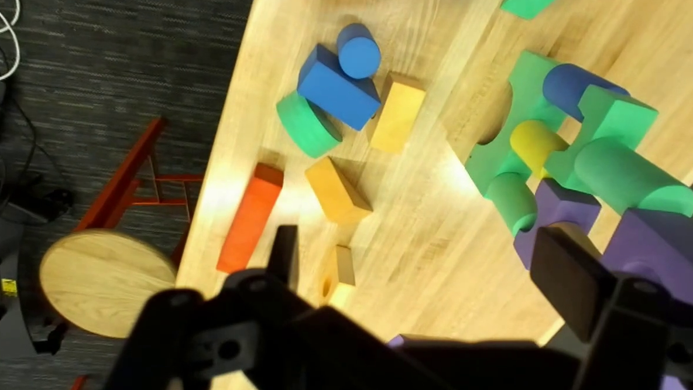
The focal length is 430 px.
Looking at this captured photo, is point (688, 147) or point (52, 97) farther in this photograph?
point (52, 97)

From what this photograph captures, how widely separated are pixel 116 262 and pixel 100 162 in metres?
0.796

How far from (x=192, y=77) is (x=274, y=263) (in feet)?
4.998

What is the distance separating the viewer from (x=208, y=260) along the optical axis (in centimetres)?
59.7

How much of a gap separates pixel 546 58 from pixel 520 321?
42.7 cm

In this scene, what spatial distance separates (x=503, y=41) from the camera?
467mm

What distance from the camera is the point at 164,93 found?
1509 millimetres

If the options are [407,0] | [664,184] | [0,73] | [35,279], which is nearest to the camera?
[664,184]

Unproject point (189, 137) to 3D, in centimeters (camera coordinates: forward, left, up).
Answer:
(160.4, 58.9, 21.7)

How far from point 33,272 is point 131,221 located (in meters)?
0.525

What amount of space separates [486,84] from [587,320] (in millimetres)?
405

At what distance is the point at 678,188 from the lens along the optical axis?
10.17 inches

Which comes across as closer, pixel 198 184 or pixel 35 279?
pixel 198 184

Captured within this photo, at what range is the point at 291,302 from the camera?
10.6 cm

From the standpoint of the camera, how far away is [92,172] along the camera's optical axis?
1.634 m

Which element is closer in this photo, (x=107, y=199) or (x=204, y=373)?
(x=204, y=373)

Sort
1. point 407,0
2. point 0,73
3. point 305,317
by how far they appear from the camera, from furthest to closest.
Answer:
point 0,73 → point 407,0 → point 305,317

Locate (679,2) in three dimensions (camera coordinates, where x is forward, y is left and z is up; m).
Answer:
(0.456, -0.348, 0.202)

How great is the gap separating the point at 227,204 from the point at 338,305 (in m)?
0.192

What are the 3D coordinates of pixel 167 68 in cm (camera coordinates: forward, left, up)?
(146.7, 61.6, 43.5)

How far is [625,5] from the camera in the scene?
45.5 cm

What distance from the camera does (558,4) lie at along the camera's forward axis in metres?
0.451

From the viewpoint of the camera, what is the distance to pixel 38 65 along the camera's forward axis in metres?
1.417
